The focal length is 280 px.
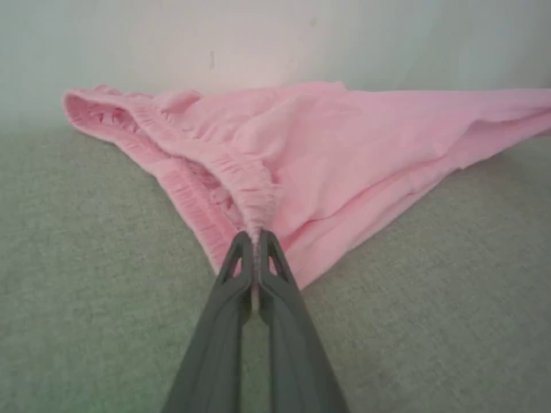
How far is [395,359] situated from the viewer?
0.401 ft

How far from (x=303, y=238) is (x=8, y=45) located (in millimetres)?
321

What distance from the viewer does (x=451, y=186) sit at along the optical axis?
0.219 metres

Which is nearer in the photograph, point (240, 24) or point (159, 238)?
point (159, 238)

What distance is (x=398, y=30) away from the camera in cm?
40.3

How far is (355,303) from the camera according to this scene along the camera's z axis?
0.137 metres

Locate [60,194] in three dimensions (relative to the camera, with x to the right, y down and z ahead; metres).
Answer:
(-0.122, -0.006, 0.154)

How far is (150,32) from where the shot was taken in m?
0.281

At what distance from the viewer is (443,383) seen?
11.9 cm

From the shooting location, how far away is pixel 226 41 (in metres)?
0.320

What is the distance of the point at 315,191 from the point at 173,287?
3.65 inches

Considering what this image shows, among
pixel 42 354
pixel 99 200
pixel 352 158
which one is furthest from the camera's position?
pixel 352 158

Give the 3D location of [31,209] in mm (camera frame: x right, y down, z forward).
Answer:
(-130, 2, 143)

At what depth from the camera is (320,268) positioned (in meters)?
0.143

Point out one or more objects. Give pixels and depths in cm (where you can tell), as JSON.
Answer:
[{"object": "pale wall", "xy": [243, 39], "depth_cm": 32.7}, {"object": "gathered waistband", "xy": [243, 183]}]

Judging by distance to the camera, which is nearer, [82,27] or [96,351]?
[96,351]

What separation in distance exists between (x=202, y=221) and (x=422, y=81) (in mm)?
522

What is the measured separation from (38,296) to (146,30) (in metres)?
0.276
